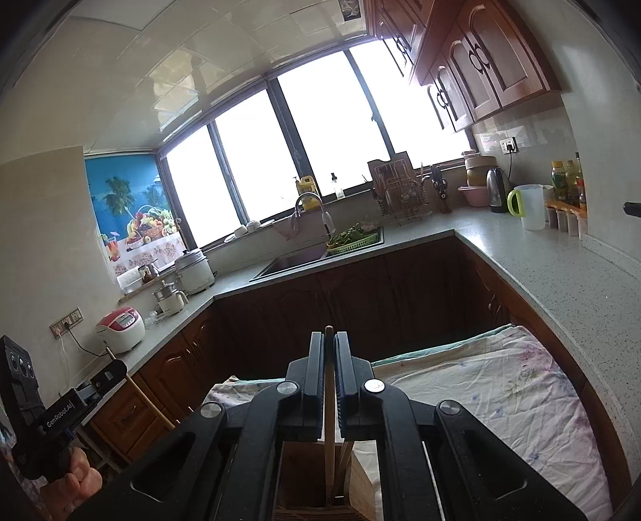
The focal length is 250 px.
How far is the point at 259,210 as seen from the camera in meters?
2.039

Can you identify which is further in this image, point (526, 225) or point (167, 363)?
point (167, 363)

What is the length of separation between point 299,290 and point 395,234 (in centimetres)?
59.6

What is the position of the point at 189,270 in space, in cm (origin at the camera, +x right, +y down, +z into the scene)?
(-98.3, 6.2, 167.3)

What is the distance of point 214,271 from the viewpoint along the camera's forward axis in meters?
2.098

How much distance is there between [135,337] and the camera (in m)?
1.014

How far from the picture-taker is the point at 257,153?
1887 millimetres

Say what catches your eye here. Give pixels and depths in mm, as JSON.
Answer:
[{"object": "wooden holder", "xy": [308, 481], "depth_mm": 195}]

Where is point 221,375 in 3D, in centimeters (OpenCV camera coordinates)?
(-61.1, 69.5, 130.4)

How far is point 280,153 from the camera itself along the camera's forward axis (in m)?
1.848

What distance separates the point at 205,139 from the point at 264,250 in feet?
4.001

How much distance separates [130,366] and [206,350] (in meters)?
0.517

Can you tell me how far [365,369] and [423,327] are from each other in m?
1.283

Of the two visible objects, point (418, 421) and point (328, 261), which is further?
point (328, 261)

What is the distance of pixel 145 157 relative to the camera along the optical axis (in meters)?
1.818

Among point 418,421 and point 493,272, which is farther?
point 493,272

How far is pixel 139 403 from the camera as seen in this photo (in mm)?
751

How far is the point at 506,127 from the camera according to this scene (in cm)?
93.7
